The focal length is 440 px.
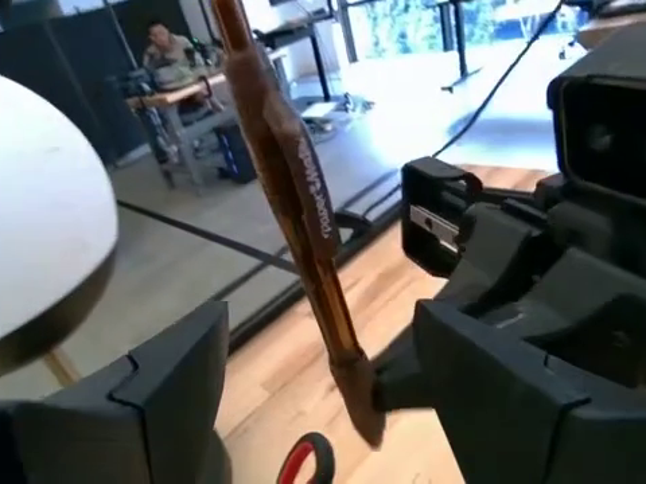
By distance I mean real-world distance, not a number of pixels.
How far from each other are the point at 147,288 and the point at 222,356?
2591mm

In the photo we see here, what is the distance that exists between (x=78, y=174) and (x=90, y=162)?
1.2 cm

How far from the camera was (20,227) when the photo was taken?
21.5cm

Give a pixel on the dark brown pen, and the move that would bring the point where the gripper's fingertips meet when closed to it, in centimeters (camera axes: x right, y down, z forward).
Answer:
(288,176), offset (-0.8, -3.5, -0.8)

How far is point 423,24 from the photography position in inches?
189.19

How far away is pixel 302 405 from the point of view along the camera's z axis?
17.95 inches

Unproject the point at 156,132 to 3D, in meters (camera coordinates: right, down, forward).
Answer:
(-1.392, -0.917, 3.533)

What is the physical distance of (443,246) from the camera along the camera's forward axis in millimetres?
222

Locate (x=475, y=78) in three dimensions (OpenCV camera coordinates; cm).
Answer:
(148.6, -160.5, 442.2)

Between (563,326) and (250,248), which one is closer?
(563,326)

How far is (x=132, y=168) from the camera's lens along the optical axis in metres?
4.623

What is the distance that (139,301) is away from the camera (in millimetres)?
2370

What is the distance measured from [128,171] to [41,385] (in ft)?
10.006

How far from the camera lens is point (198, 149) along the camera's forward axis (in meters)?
3.659

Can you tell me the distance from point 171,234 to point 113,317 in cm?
90.0

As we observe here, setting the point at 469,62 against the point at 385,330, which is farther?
the point at 469,62

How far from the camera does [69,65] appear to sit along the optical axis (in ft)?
11.533

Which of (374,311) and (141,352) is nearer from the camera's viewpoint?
(141,352)
